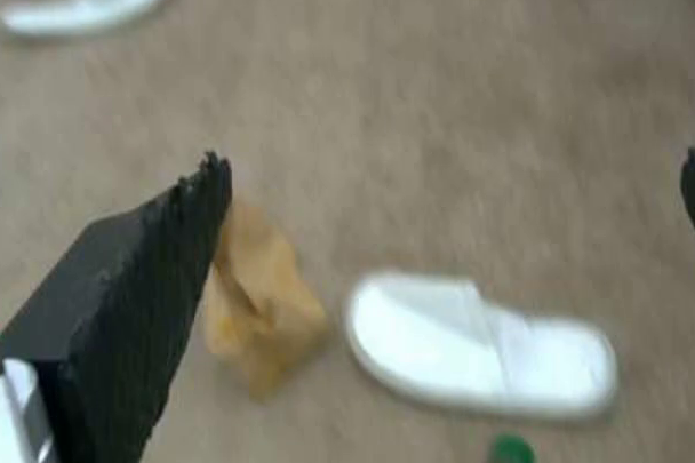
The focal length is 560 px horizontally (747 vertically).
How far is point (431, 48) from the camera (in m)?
0.914
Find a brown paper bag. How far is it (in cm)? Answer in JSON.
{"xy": [260, 304], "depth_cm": 56.6}
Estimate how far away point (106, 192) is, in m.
0.712
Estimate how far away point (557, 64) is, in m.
0.886
